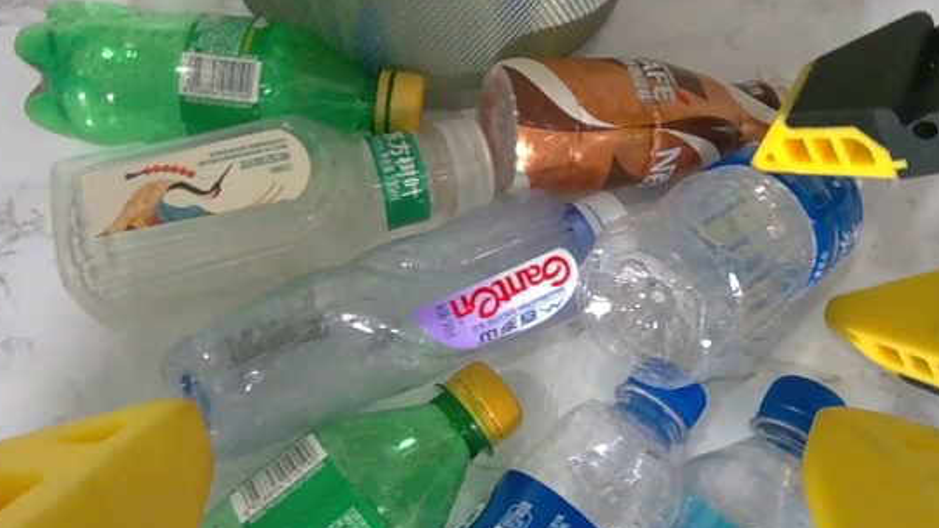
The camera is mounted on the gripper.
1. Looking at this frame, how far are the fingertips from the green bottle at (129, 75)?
24.4 cm
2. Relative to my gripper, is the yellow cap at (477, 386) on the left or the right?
left
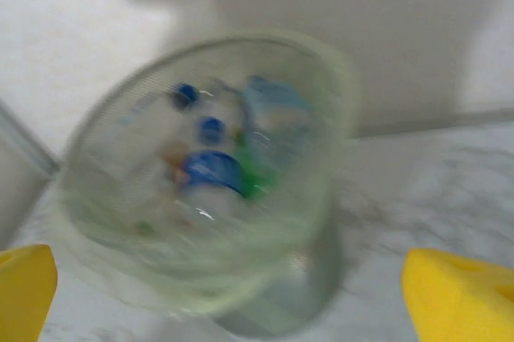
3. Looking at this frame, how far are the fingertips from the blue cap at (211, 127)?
28.7 cm
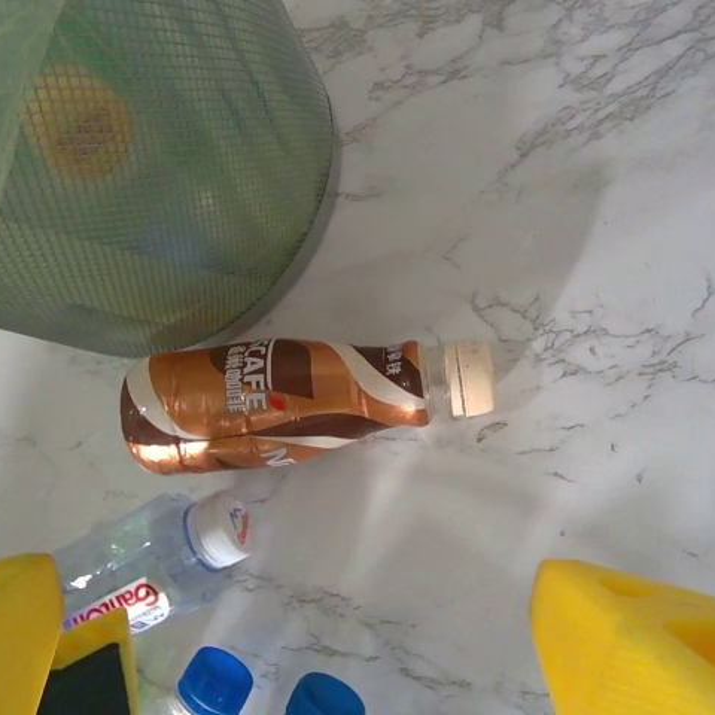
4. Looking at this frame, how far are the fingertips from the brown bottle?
15.5 cm
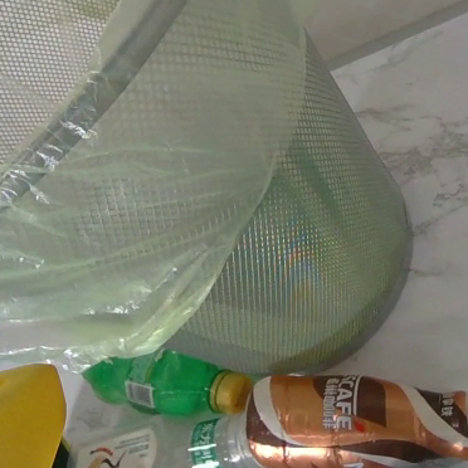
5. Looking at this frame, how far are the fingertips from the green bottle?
31.7 cm
